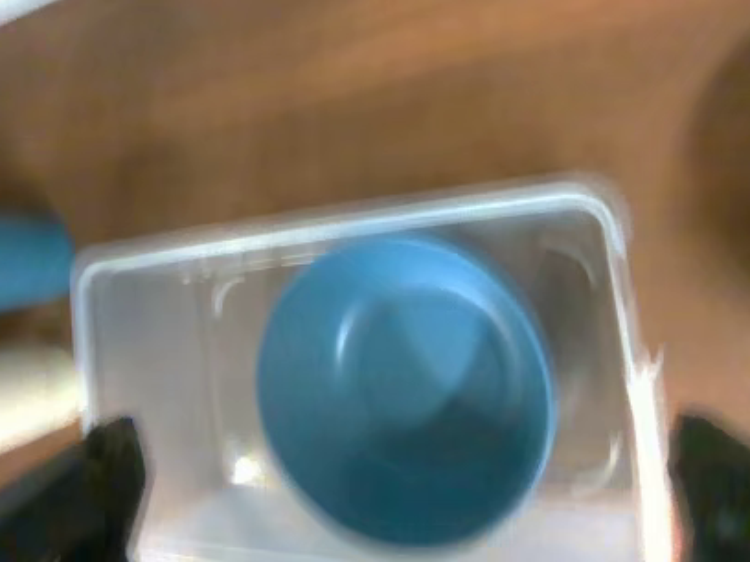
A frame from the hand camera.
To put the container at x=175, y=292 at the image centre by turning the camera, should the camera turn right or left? Left.
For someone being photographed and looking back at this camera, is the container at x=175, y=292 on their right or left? Right.
